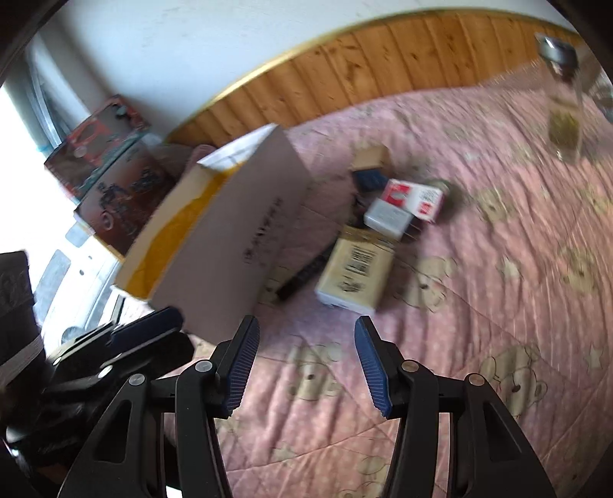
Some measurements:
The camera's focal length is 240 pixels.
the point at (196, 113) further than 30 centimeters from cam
Yes.
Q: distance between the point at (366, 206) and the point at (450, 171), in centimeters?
13.1 centimeters.
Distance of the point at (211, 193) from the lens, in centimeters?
46.3 centimeters.
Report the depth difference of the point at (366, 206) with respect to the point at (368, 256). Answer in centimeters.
6.0 centimeters.
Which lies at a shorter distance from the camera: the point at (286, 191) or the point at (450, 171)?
The point at (450, 171).
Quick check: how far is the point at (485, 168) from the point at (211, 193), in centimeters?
49.8 centimeters.
